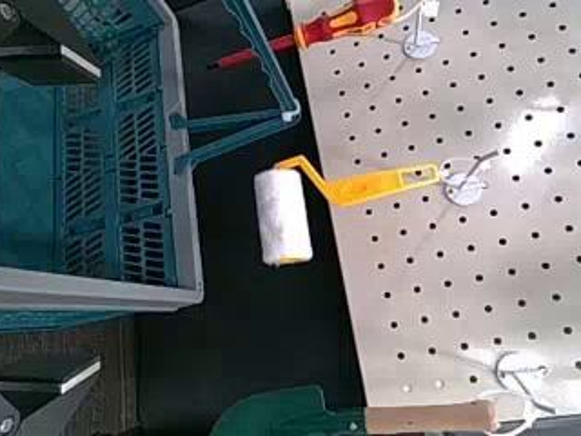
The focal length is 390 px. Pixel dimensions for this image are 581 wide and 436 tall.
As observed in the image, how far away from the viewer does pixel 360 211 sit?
41.6 cm

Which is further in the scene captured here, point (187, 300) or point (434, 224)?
point (434, 224)

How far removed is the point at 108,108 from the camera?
40.1 cm

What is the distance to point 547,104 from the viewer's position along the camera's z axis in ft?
1.279

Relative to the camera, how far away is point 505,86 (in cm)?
40.5

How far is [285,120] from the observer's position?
1.128 feet

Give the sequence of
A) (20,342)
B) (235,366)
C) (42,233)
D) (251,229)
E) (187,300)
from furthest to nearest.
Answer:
(251,229) > (235,366) > (42,233) > (20,342) > (187,300)

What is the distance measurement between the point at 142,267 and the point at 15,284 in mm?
183

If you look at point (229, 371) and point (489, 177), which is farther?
point (229, 371)

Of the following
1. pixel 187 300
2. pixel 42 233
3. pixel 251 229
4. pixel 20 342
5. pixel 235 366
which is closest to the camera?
pixel 187 300

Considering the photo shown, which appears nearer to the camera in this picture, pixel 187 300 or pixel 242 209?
pixel 187 300

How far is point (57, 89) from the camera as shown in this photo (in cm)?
43.2

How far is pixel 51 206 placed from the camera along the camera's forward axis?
39.2 centimetres

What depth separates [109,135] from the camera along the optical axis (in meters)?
0.393

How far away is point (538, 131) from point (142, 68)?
1.323ft

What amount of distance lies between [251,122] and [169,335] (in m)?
0.264

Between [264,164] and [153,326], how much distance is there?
0.233 meters

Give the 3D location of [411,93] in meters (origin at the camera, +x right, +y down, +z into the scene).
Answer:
(0.132, -0.137, 0.431)

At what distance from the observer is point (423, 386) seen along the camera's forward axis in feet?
1.184

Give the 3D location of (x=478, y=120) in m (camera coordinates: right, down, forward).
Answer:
(0.194, -0.100, 0.405)

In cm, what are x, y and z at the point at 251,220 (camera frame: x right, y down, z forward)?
(-4.6, 0.3, 46.2)

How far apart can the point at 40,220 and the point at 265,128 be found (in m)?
0.237

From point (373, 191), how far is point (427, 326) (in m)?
0.145
